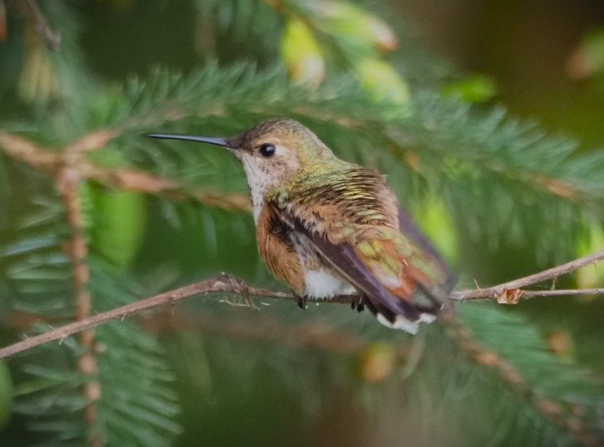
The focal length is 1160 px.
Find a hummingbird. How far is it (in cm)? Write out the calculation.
Location: (334, 227)
Edges: (148, 135), (436, 314)
Size in pixels = sqrt((436 - 148)^2 + (314 - 135)^2) = 339 px
True size: about 6.9 cm
Distance = focal length * true size / size in pixels = 1160 * 6.9 / 339 = 23.6 cm
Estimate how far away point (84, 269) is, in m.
0.223
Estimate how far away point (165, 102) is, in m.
0.240
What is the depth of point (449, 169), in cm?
25.0
